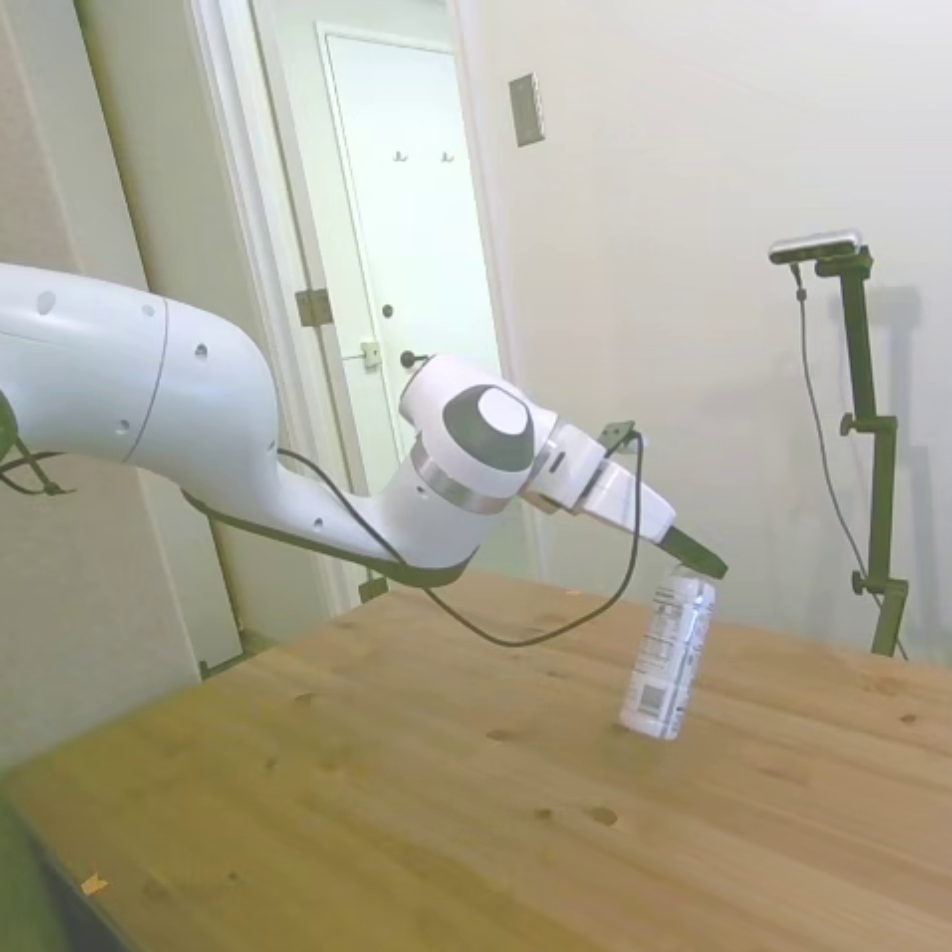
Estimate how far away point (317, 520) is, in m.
0.609
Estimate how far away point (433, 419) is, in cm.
64.2
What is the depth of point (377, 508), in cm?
66.9
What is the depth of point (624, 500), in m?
0.676
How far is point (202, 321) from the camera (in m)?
0.488
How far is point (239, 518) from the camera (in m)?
0.566
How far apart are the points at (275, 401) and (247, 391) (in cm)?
2.9
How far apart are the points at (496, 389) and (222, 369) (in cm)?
24.5
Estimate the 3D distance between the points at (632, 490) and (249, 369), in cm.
32.4
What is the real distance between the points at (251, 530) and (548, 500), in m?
0.257
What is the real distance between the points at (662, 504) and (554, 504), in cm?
10.3
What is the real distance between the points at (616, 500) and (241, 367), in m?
0.320
